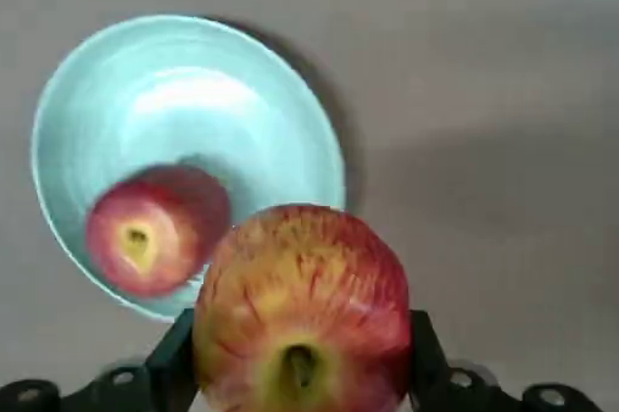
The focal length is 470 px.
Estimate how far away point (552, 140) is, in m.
0.286
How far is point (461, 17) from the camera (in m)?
0.274
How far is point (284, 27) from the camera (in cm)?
28.7
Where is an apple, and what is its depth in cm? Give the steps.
Position in the image: (301, 328)
Edge pixels: (194, 332), (410, 332)
Size in pixels = 410 - 194 = 216 px
Actual size: about 5.8 cm
Depth = focal length * actual size / size in pixels = 470 * 5.8 / 216 = 12.6 cm
